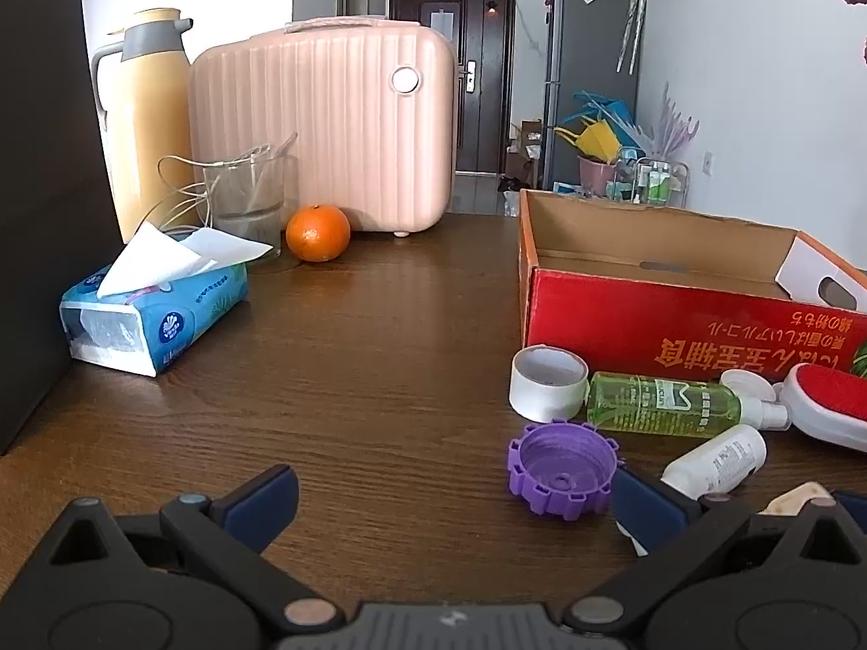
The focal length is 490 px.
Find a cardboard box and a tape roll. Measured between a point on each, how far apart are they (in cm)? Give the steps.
Cardboard box: at (649, 291), depth ≈ 27.5 cm
Tape roll: at (547, 368), depth ≈ 29.1 cm
Difference in the image plane ≈ 7.6 cm
Depth difference = 29.1 - 27.5 = 1.6 cm
Total distance = √(difference in the image plane² + depth difference²) = √(7.6² + 1.6²) = 7.8 cm
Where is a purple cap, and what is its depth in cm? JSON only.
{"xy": [562, 466], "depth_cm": 23.1}
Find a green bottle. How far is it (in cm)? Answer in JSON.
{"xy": [620, 403], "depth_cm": 24.9}
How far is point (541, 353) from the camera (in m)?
0.293
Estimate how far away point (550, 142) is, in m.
2.863
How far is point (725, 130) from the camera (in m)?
1.518
